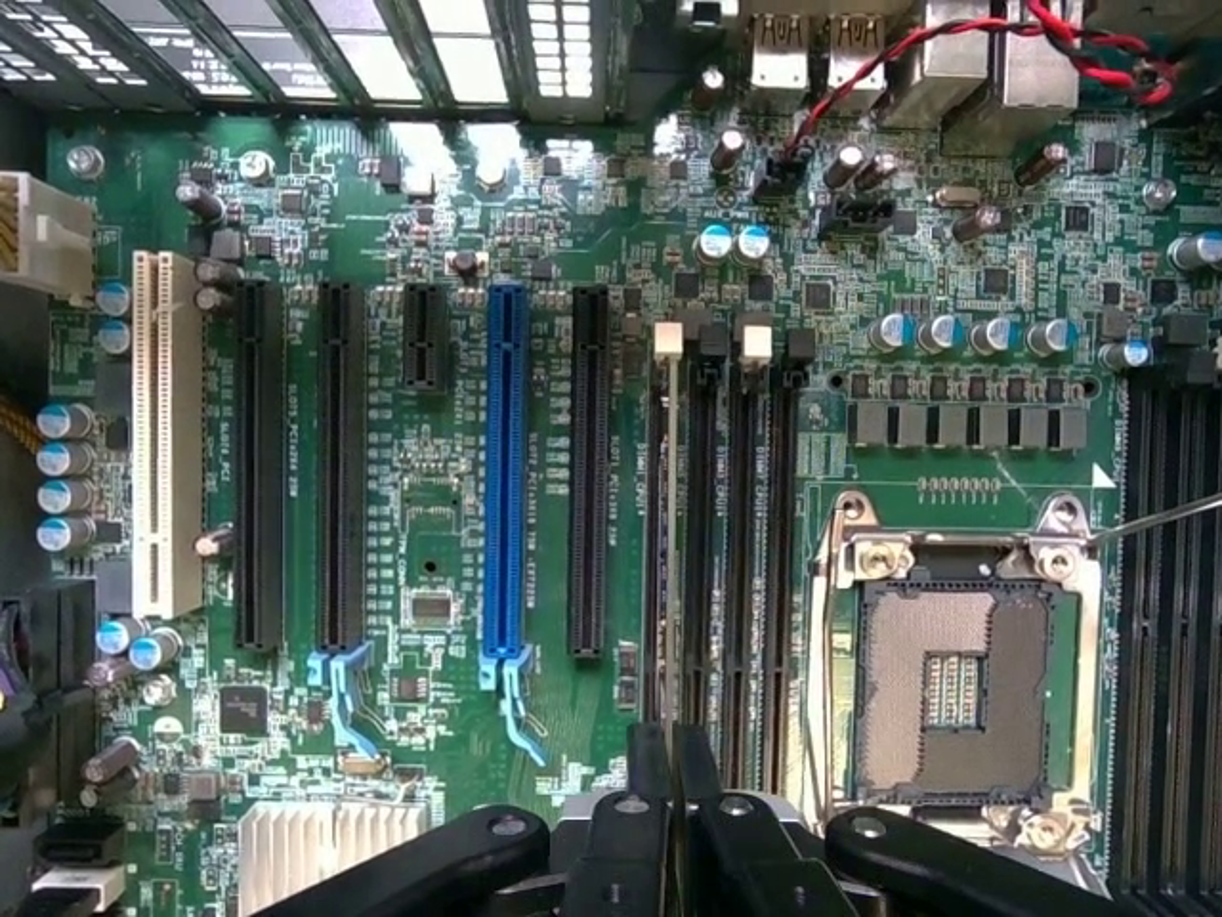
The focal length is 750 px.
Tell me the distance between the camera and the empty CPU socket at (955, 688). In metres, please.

~0.195 m

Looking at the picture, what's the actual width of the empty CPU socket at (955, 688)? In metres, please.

~0.048 m

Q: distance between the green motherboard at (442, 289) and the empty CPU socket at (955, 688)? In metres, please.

~0.166 m

